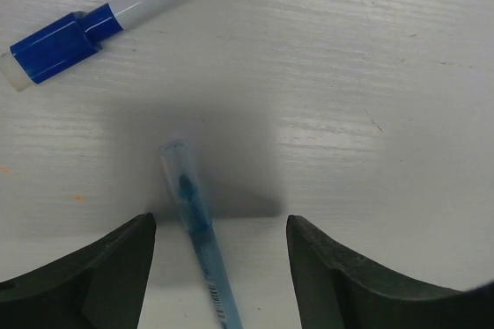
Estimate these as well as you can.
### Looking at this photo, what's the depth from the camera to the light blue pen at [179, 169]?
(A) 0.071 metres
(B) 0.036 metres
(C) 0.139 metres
C

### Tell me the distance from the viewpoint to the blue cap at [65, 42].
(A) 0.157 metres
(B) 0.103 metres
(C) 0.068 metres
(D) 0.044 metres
B

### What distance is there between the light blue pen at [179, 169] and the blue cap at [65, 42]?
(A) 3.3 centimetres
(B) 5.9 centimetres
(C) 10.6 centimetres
B

